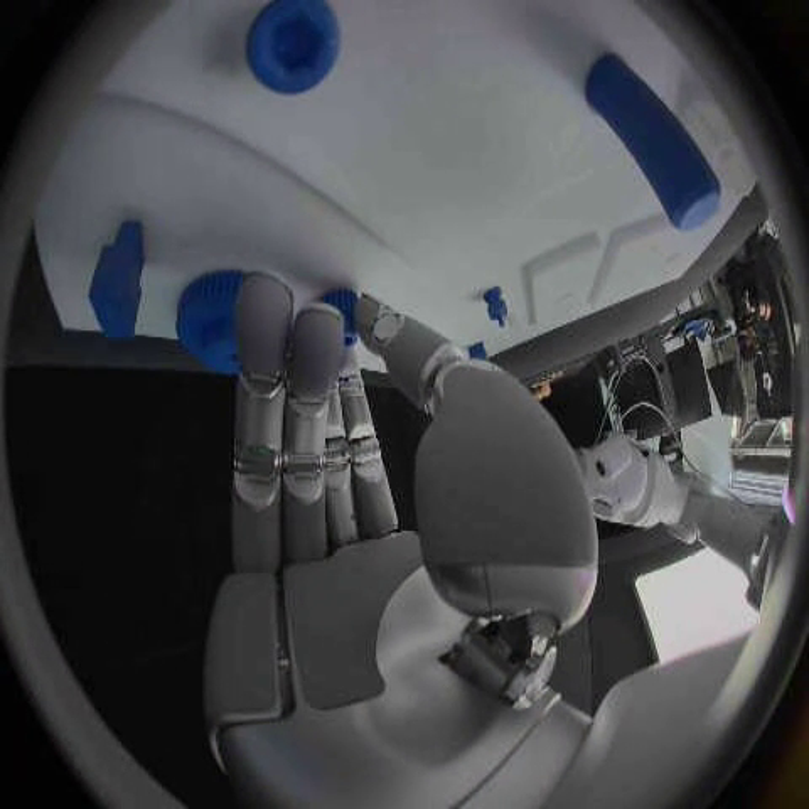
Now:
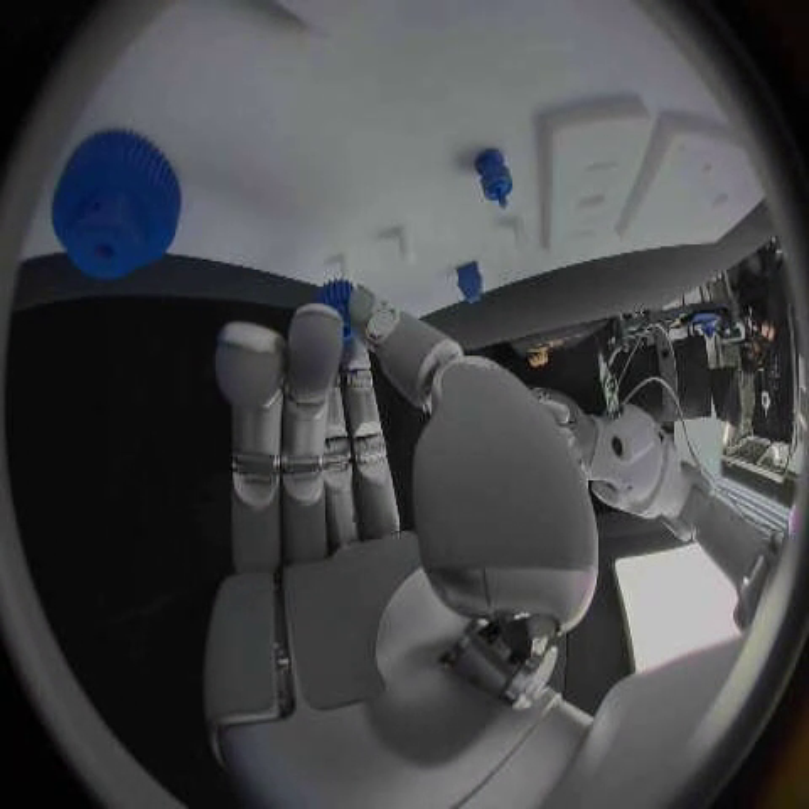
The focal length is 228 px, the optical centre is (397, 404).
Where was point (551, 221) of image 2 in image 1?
[536, 313]
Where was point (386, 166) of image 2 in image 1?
[429, 307]
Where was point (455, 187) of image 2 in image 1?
[470, 310]
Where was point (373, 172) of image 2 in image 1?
[420, 311]
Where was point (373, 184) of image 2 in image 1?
[418, 316]
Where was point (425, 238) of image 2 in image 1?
[447, 336]
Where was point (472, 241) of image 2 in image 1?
[479, 333]
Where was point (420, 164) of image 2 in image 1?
[449, 304]
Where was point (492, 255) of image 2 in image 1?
[494, 336]
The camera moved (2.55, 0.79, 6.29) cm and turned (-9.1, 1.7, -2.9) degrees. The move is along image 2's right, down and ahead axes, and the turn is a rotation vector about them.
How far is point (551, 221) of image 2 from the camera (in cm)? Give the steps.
Match in image 1: (536, 313)
Lens distortion: too large to triangulate
Depth by eye ≈ 11.4 cm
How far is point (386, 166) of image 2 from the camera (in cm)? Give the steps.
Match in image 1: (429, 307)
Lens distortion: too large to triangulate
Depth by eye ≈ 7.9 cm
